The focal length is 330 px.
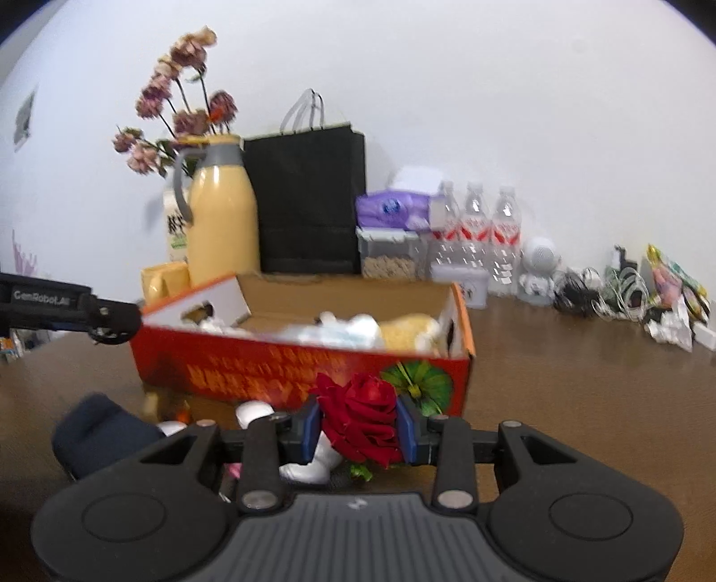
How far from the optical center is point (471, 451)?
0.076 metres

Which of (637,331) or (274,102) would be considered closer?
(637,331)

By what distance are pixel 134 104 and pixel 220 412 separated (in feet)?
3.672

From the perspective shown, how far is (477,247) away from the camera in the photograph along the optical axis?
613 mm

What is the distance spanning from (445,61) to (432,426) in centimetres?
75.4

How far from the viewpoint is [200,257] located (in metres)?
0.531

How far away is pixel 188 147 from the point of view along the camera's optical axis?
0.536 metres

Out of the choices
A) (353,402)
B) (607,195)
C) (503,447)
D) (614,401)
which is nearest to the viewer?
(503,447)

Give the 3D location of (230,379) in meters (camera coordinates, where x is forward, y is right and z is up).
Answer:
(0.269, -0.111, -0.048)

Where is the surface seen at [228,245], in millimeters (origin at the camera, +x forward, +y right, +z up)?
(534, -226, 136)

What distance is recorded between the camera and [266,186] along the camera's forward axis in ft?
2.044

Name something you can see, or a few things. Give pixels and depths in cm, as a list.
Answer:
- open orange cardboard box [287, 370]: 25.0 cm
- dark cloth [103, 434]: 16.5 cm

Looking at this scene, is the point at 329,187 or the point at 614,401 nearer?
the point at 614,401

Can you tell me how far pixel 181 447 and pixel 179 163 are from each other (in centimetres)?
53.6

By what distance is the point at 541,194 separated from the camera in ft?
1.923

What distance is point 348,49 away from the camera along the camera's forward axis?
56.7cm

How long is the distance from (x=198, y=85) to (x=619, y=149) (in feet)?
3.536

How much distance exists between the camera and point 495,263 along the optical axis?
61.8cm
